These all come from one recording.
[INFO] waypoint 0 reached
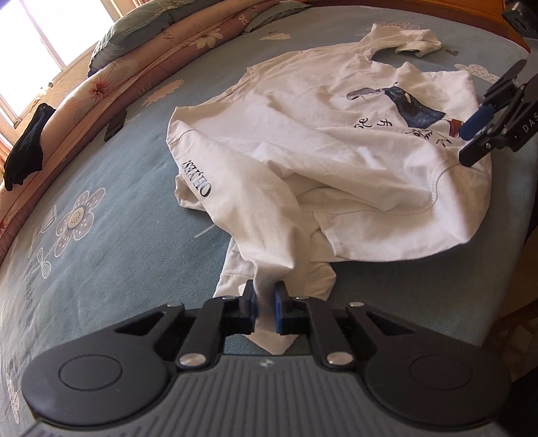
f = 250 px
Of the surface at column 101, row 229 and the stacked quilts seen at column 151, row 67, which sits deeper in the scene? The stacked quilts seen at column 151, row 67.
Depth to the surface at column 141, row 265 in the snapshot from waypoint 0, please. Around 26.9cm.
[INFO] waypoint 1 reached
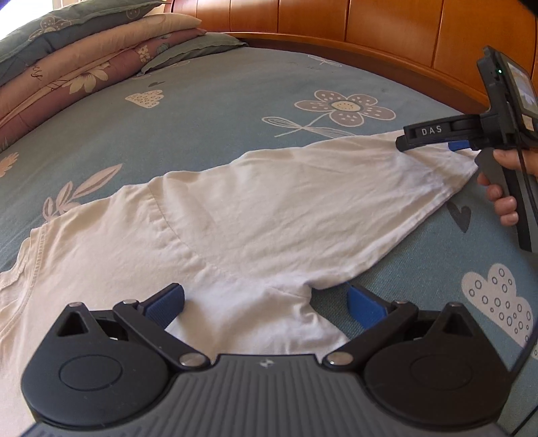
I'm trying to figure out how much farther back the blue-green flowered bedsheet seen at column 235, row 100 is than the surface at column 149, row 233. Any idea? Around 18.5cm.
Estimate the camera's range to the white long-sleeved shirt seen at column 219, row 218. Around 18.9cm.
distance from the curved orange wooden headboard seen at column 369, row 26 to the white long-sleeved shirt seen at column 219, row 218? Around 67.6cm.
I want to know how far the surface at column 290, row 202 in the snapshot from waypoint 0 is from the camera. Around 20.1cm.
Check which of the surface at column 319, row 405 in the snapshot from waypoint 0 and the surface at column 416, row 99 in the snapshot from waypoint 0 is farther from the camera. The surface at column 416, row 99 in the snapshot from waypoint 0.
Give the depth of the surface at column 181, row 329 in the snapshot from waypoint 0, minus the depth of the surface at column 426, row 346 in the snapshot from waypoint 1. 2.5cm.
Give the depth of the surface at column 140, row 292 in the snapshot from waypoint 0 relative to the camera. Around 24.8cm.
